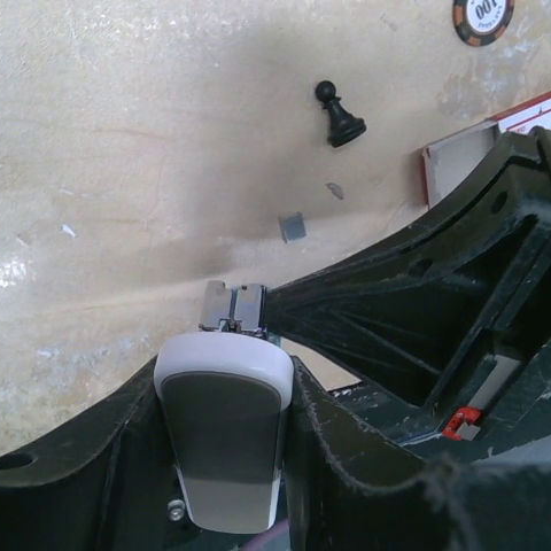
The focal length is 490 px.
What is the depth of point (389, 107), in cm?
27.5
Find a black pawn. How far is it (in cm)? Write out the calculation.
Location: (348, 126)
Edges: (321, 82), (351, 140)
Size in pixels = sqrt((351 - 321)^2 + (140 - 82)^2) = 65 px
Physical size ≈ 3.3 cm
Depth = focal length * physical size / size in pixels = 490 * 3.3 / 65 = 24.9 cm
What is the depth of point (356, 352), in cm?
20.7
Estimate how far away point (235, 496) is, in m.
0.127
